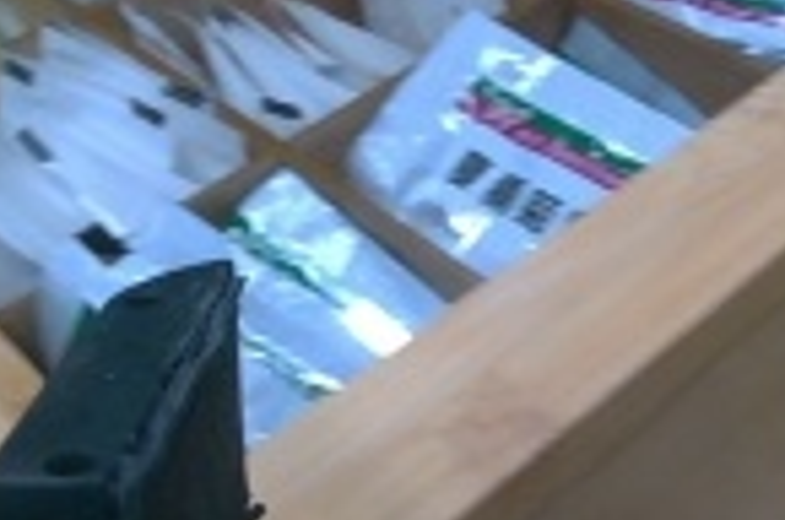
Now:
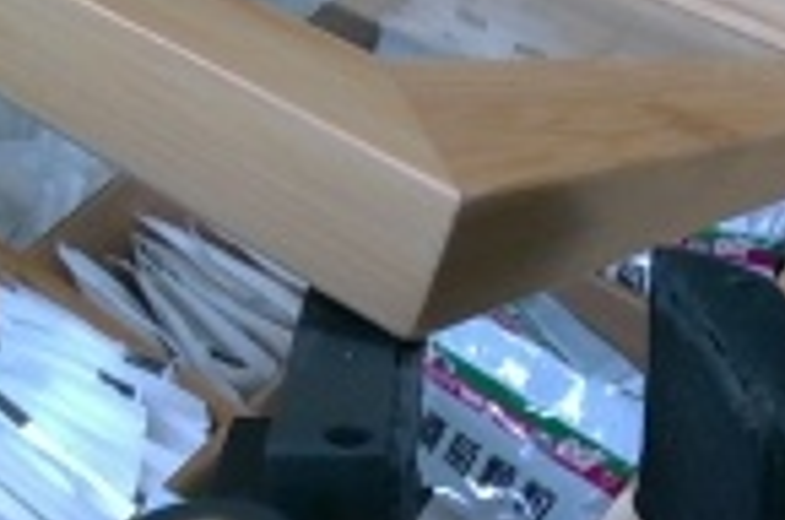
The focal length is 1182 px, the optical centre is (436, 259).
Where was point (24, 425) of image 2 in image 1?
[45, 160]
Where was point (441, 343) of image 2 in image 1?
[528, 100]
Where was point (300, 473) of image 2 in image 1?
on the gripper
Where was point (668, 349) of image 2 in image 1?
on the gripper
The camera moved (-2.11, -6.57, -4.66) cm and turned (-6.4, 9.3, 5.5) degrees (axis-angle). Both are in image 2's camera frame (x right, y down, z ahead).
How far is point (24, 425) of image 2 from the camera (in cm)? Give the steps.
Match in image 1: (45, 160)
Lens distortion: small
Corrected for the turn = (45, 160) rotated by (6.4, -9.3, -5.5) degrees = (-205, 64)
Shift in y = 64 - 425 = -361 px
Pixels from centre = 64 - 259 = -195 px
Depth = (focal length * move down - pixels from centre * move ahead) / shift = (1182 * (-6.57) - (-195) * (-4.66)) / (-361) = (-7765.74 - 908.7) / (-361) = -8674.44 / (-361) = 24.0 cm
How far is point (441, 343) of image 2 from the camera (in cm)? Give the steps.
Match in image 1: (528, 100)
Lens distortion: small
Corrected for the turn = (528, 100) rotated by (6.4, -9.3, -5.5) degrees = (313, -37)
Shift in y = -37 - 343 = -380 px
Pixels from centre = -37 - 259 = -296 px
Depth = (focal length * move down - pixels from centre * move ahead) / shift = (1182 * (-6.57) - (-296) * (-4.66)) / (-380) = (-7765.74 - 1379.36) / (-380) = -9145.1 / (-380) = 24.1 cm
